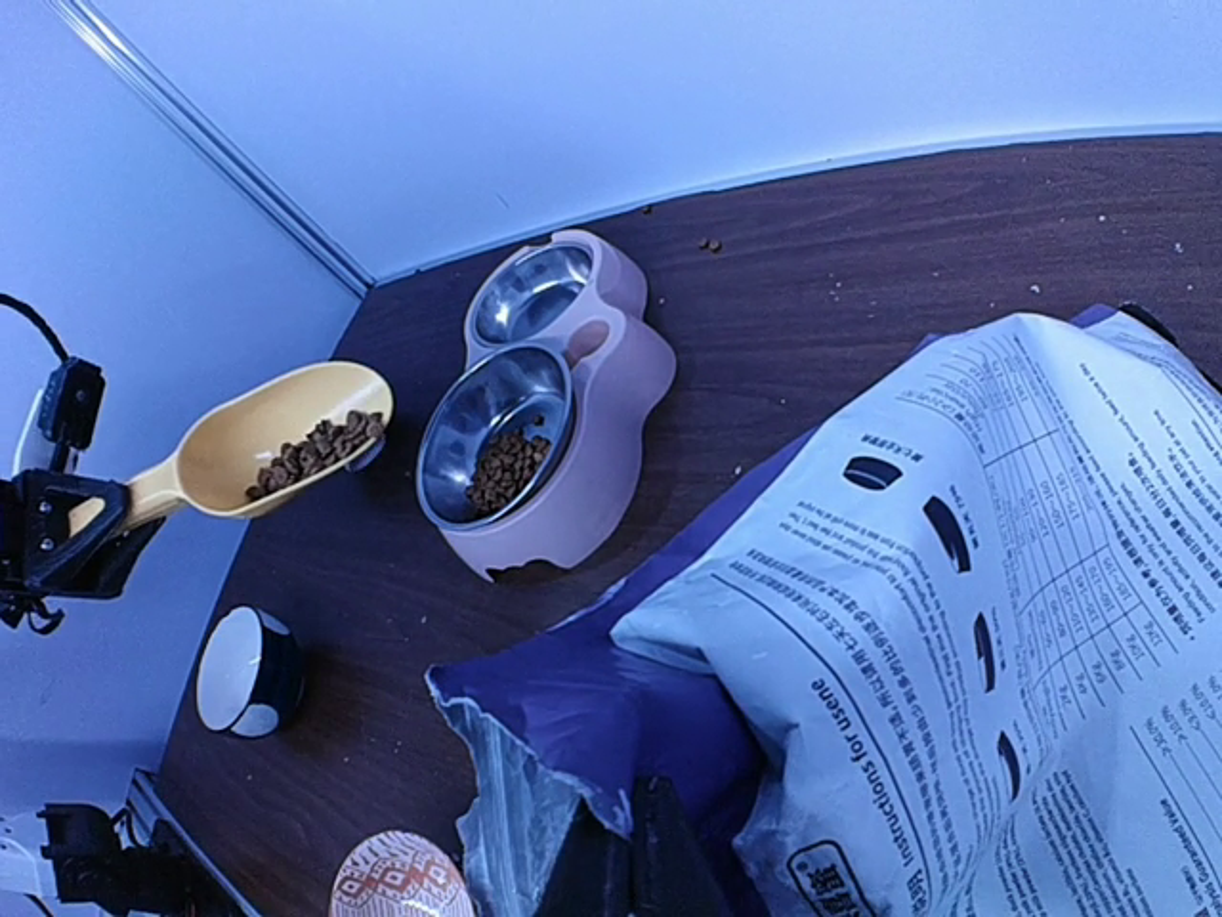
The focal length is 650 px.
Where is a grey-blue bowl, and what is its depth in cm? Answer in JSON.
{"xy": [516, 386], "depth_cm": 46.6}
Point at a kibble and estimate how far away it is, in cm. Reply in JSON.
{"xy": [329, 444], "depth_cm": 28.4}
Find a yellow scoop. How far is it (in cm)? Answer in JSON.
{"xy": [218, 459], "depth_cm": 28.6}
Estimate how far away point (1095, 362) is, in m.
0.190
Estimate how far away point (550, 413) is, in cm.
45.0
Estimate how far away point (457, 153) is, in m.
0.623
